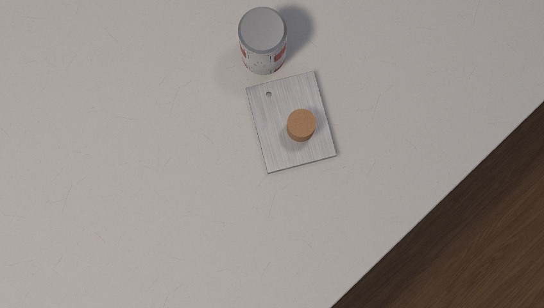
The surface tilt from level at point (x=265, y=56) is 89°.
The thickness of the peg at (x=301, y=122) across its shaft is 4.0 cm.
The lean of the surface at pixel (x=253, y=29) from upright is 90°.
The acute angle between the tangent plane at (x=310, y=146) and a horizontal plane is 0°.
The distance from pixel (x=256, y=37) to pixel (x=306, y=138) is 16.3 cm.
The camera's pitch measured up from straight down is 8°.
